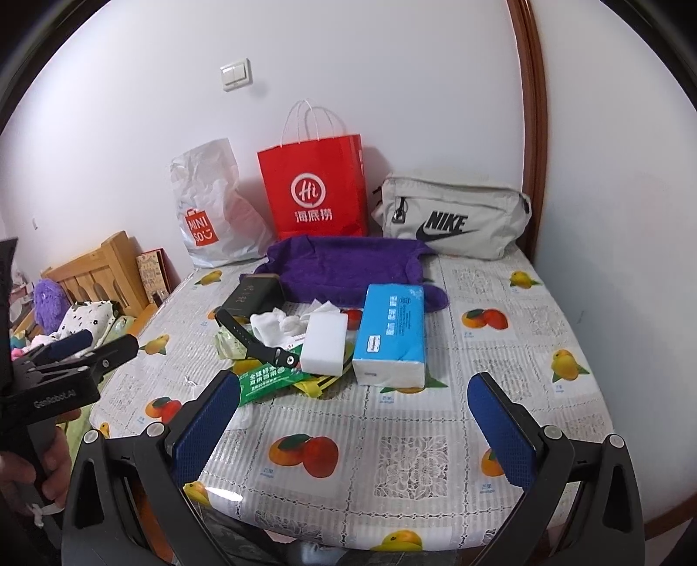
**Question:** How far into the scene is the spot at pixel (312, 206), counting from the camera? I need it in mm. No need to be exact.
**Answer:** 613 millimeters

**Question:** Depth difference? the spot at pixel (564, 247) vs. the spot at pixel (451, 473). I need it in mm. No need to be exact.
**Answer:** 301 millimeters

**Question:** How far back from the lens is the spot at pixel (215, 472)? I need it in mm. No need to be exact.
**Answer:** 244 millimeters

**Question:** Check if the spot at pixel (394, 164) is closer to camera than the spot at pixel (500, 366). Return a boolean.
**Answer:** False

